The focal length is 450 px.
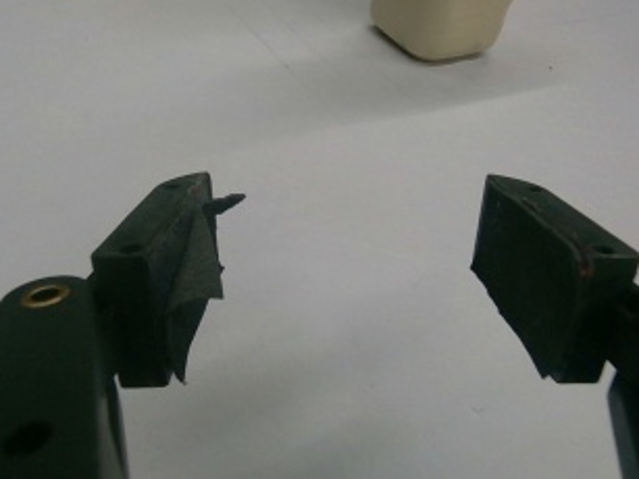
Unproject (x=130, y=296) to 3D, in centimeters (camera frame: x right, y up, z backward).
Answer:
(-3.2, -1.0, -7.7)

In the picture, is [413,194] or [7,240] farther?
[413,194]

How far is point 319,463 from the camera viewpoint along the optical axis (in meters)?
0.135

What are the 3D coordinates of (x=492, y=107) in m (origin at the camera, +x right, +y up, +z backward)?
(0.113, 0.087, -0.293)

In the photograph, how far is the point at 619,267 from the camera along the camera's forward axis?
0.246 feet

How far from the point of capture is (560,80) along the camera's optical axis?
1.093 ft

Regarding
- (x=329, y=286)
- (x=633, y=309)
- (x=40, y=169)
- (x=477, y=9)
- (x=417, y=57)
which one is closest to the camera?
(x=633, y=309)

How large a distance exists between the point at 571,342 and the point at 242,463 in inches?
3.85

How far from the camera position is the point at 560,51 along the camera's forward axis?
1.218 feet

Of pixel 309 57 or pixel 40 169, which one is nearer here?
pixel 40 169

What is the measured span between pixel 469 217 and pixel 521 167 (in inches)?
2.41

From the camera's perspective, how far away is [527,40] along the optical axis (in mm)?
376

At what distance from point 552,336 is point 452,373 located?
0.274 ft

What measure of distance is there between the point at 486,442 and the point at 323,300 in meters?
0.073

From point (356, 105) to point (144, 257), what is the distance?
0.727 feet

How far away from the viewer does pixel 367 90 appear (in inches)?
11.26

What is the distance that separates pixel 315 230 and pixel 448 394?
8.6cm

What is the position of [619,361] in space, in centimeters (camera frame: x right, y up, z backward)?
(5.0, -2.0, -7.5)

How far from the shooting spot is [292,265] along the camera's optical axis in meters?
0.184

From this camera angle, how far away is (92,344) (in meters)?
0.063

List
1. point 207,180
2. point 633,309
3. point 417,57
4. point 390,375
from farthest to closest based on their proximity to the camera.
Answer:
point 417,57 > point 390,375 > point 207,180 > point 633,309

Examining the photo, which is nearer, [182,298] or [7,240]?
[182,298]

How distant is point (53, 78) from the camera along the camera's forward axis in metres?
0.251
